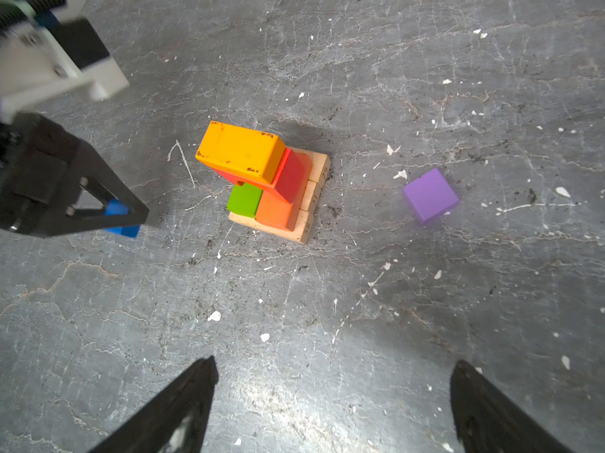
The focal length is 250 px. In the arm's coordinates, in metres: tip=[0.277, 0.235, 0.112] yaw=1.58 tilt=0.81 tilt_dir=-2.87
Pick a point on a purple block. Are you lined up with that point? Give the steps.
Purple block: pixel (430, 196)
Where the gripper would land if lowered vertically: (365, 341)
Error right in the image ~ 0.055 m
Error up in the image ~ 0.095 m
Image right, in the arm's axes = (cos(yaw), sin(yaw)) = (cos(1.58), sin(1.58)) = (-0.009, 1.000)
Image up, in the arm's axes = (-sin(yaw), cos(yaw)) = (-1.000, -0.009)
Move = error right * image right + error up * image up = 0.055 * (-0.009, 1.000) + 0.095 * (-1.000, -0.009) = (-0.095, 0.054) m
New position = tip + move = (0.277, 0.235) + (-0.095, 0.054) = (0.182, 0.289) m
Length of the move = sqrt((-0.095)**2 + 0.054**2) = 0.109 m
Lined up (within 0.02 m)? 0.109 >= 0.02, so no
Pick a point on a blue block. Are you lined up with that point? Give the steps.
Blue block: pixel (127, 231)
Where the gripper would land if lowered vertically: (365, 341)
Error right in the image ~ -0.218 m
Error up in the image ~ 0.090 m
Image right, in the arm's axes = (cos(yaw), sin(yaw)) = (cos(1.58), sin(1.58)) = (-0.009, 1.000)
Image up, in the arm's axes = (-sin(yaw), cos(yaw)) = (-1.000, -0.009)
Move = error right * image right + error up * image up = -0.218 * (-0.009, 1.000) + 0.090 * (-1.000, -0.009) = (-0.088, -0.219) m
New position = tip + move = (0.277, 0.235) + (-0.088, -0.219) = (0.189, 0.016) m
Length of the move = sqrt((-0.088)**2 + (-0.219)**2) = 0.236 m
Lined up (within 0.02 m)? 0.236 >= 0.02, so no
